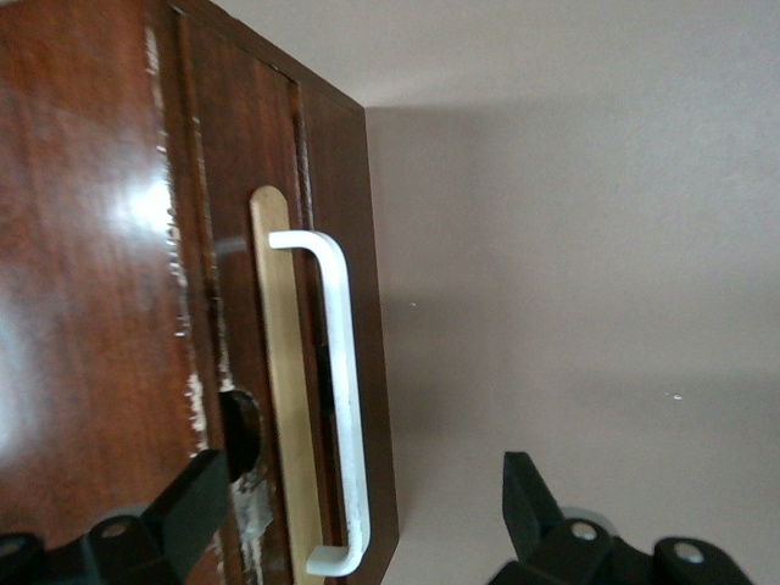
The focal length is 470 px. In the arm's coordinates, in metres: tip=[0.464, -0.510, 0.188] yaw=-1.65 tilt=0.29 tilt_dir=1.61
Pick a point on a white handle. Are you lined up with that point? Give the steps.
White handle: pixel (329, 561)
Where the gripper would land: (457, 348)
Error right in the image ≈ -0.035 m
Error up in the image ≈ -0.070 m
Image right, in the arm's axes = (cos(yaw), sin(yaw)) = (cos(-1.65), sin(-1.65)) = (-0.079, -0.997)
Image up, in the arm's axes = (-sin(yaw), cos(yaw)) = (0.997, -0.079)
Move = error right × image right + error up × image up = -0.035 × (-0.079, -0.997) + (-0.070) × (0.997, -0.079) = (-0.067, 0.040) m
Target = tip + move = (0.464, -0.510) + (-0.067, 0.040) = (0.397, -0.470) m
Length of the move = √((-0.067)² + 0.040²) = 0.078 m
Lined up (within 0.02 m)? 0.078 ≥ 0.02, so no
